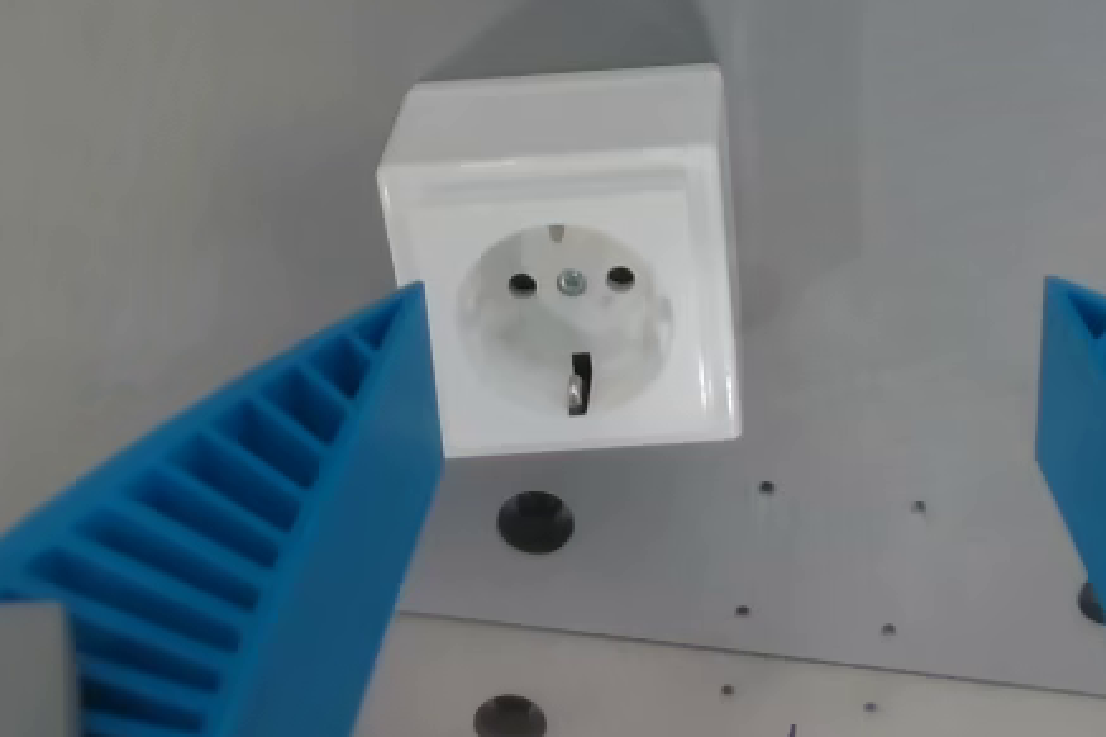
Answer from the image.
Any idea how wide the white socket is?
=> I'd estimate 0.061 meters.
Estimate how far from the lens the white socket is.
=> The camera is 0.271 meters from the white socket.
